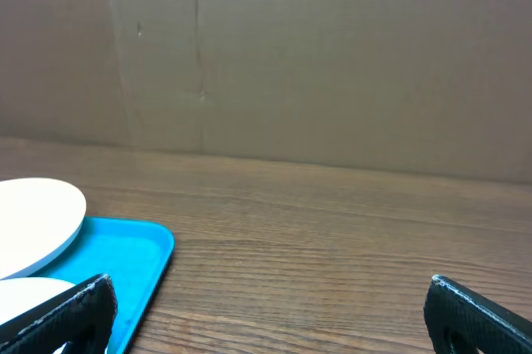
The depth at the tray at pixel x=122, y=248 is 376 mm.
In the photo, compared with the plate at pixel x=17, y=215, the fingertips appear lower.
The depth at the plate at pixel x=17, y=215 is 396 mm.
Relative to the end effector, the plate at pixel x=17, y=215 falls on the left.
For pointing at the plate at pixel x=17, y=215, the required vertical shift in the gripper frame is down.
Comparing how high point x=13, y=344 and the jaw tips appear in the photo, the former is lower.
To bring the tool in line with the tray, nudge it left.
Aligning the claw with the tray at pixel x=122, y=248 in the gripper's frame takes 172 mm left and 165 mm down.
